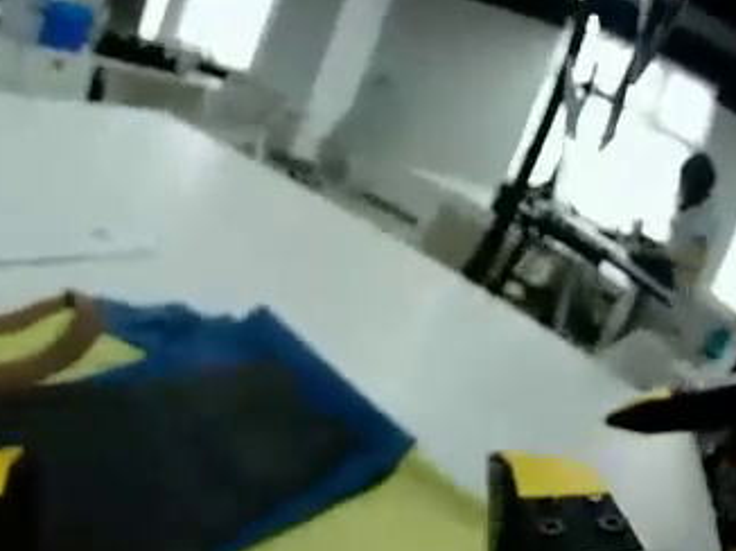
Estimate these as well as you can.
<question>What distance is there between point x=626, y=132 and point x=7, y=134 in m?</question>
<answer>4.611 m</answer>
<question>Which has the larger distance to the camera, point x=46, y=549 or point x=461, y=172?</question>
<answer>Point x=461, y=172</answer>
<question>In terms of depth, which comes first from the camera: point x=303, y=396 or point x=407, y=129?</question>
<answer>Point x=303, y=396</answer>
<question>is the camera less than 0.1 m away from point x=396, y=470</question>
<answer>No</answer>
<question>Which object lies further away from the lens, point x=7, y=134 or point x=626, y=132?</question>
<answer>Point x=626, y=132</answer>
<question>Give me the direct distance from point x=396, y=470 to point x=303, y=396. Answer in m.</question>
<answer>0.067 m</answer>
